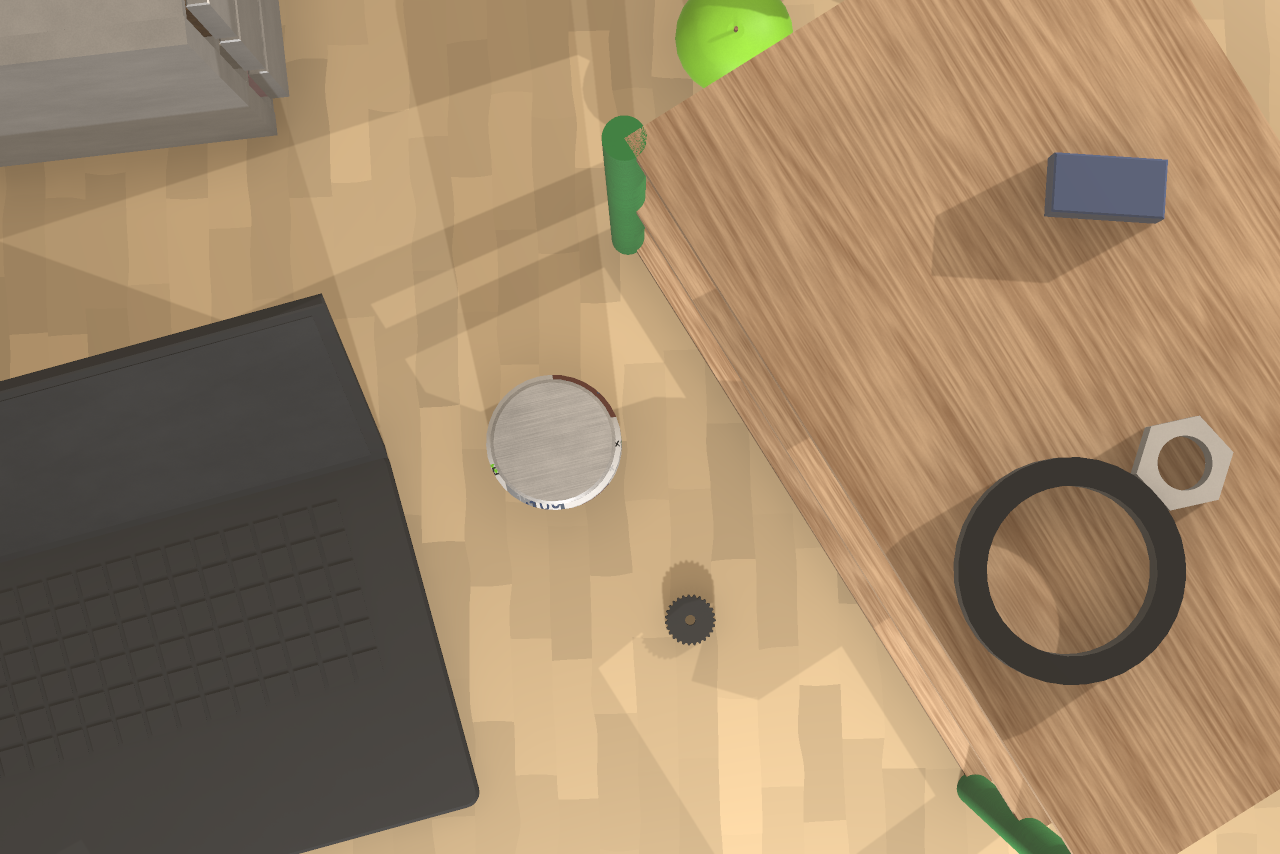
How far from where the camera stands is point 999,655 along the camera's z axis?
5.251ft

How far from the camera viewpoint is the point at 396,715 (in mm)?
2238

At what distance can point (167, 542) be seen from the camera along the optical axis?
2.240 metres

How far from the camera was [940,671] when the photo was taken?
1.929 meters

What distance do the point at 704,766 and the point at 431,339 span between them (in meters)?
0.317

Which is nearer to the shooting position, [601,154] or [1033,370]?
[1033,370]

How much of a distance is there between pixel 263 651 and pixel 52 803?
0.530ft

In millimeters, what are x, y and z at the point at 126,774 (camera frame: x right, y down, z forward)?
(-319, 216, 2238)

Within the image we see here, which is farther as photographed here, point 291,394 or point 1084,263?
point 291,394

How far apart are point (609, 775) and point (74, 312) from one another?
1.455 ft

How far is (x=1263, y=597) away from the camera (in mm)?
1625

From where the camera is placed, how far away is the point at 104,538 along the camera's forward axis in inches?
88.21

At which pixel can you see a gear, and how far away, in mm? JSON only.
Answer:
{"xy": [699, 624], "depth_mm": 2238}

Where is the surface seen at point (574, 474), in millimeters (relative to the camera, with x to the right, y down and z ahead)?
(-39, 28, 2118)

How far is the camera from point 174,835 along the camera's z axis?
2.237 metres

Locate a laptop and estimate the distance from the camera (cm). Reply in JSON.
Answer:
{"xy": [213, 604], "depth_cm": 223.9}

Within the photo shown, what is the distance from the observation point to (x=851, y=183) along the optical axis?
1.629 metres

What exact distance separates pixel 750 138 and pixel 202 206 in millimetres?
707
